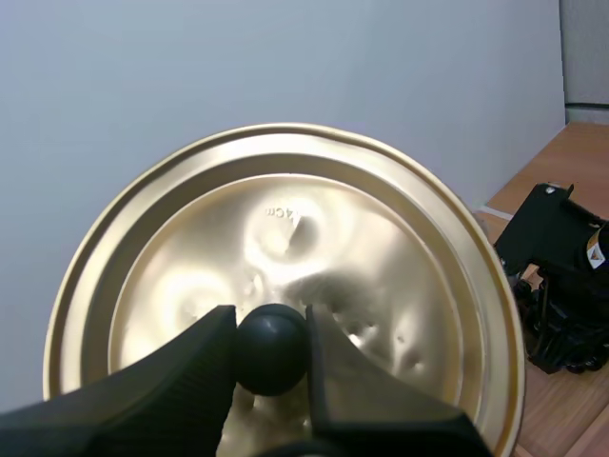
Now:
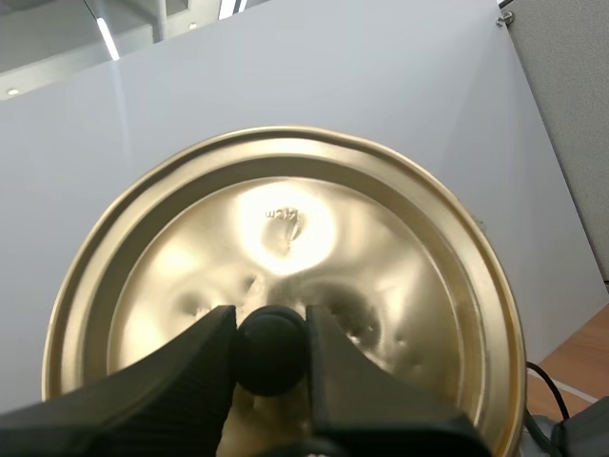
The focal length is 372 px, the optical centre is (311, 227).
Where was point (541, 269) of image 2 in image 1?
[509, 87]
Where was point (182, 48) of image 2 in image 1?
out of view
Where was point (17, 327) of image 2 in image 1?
out of view
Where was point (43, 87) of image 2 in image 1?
out of view
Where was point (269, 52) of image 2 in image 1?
out of view
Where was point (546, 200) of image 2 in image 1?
out of view
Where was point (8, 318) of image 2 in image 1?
out of view
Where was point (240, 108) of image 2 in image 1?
out of view
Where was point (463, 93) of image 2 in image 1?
out of view
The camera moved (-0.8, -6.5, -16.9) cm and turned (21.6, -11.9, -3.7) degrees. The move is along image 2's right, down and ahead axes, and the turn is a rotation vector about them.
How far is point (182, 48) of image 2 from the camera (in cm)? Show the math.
Same point in image 1: out of view, so can't triangulate
Estimated depth ≈ 50.0 cm
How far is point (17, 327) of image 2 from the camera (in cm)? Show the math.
Same point in image 1: out of view, so can't triangulate
Estimated depth ≈ 43.7 cm
